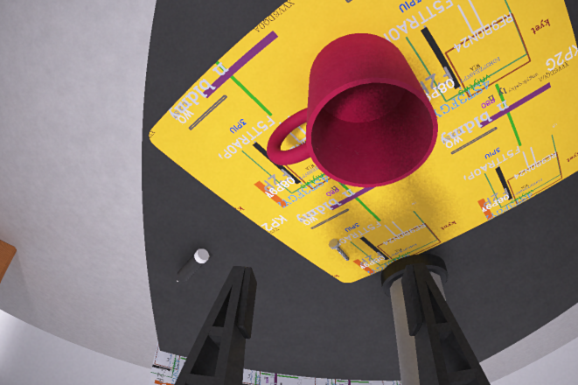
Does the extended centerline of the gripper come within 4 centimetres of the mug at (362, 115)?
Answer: No
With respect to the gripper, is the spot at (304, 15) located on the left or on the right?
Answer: Easy: left.
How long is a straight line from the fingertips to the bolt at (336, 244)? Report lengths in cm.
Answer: approx 26.1 centimetres
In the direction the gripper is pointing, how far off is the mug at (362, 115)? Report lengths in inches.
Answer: 6.7 inches.
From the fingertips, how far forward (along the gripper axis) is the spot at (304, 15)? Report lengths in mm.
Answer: Around 173 millimetres forward.
